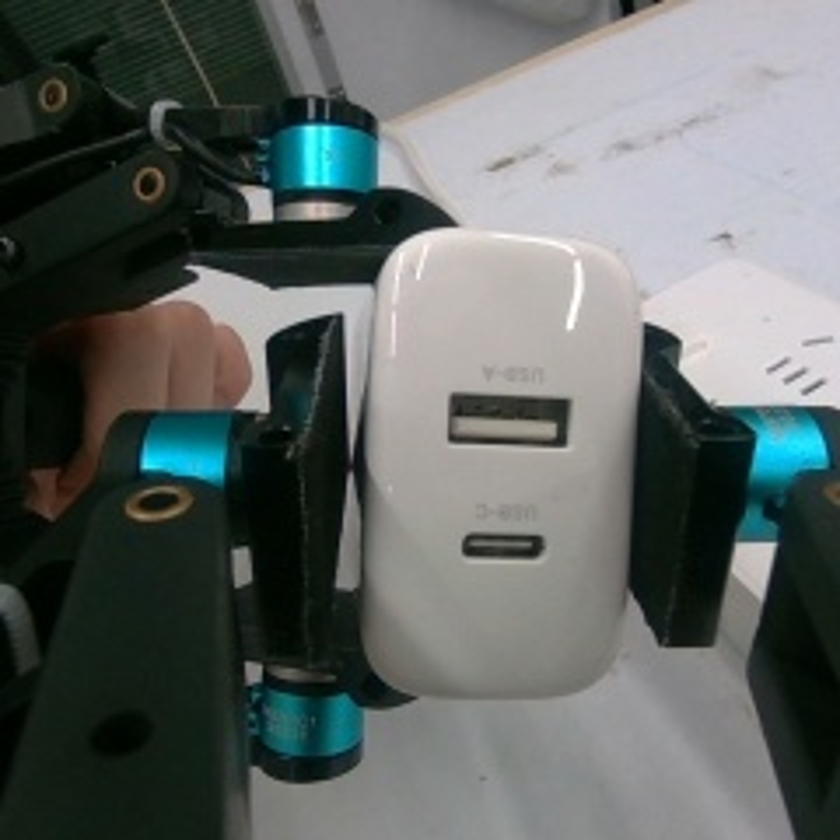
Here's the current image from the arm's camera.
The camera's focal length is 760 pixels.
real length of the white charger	5.9 cm
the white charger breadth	3.4 cm
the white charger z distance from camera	9.5 cm
